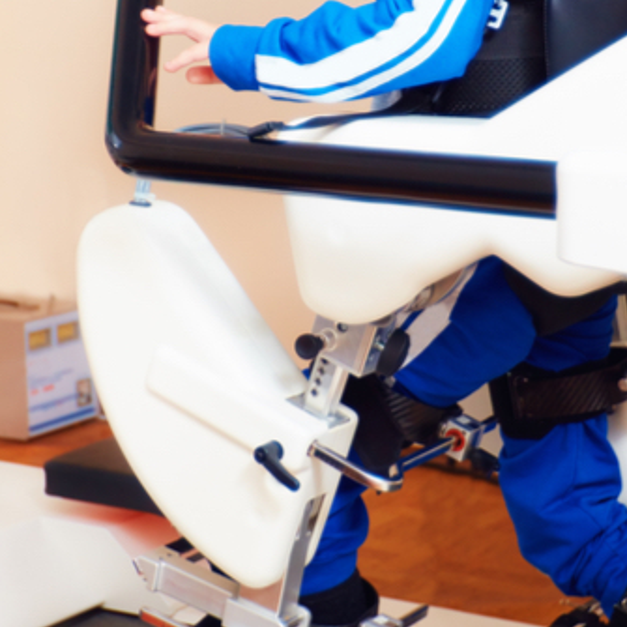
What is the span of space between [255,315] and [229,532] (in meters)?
0.24

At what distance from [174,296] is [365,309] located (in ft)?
0.79

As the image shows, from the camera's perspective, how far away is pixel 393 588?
107 inches

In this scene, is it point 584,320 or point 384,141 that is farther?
point 584,320

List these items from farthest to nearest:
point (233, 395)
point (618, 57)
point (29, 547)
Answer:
point (29, 547) → point (233, 395) → point (618, 57)

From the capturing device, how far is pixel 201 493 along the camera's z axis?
1.62m

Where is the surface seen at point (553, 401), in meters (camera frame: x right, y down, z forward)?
(0.27, 0.10, 1.79)

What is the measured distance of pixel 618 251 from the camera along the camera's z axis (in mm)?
796

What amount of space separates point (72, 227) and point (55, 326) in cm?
35

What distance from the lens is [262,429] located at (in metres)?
1.56

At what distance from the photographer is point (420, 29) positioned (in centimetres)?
143

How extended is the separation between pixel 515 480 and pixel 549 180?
852mm

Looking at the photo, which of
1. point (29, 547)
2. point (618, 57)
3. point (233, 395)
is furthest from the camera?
point (29, 547)

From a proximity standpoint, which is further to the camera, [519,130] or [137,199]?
[137,199]

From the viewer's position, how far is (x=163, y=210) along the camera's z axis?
66.0 inches

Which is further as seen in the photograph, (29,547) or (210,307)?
(29,547)

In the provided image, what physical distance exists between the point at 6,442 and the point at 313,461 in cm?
217

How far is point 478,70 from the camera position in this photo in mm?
1531

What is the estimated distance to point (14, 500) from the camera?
8.06ft

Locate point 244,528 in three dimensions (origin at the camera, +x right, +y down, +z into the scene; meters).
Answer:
(-0.07, 0.22, 1.59)

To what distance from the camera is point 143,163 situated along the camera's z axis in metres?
1.33

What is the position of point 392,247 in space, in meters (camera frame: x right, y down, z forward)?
(0.07, -0.06, 1.45)

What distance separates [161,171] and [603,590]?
0.76 m
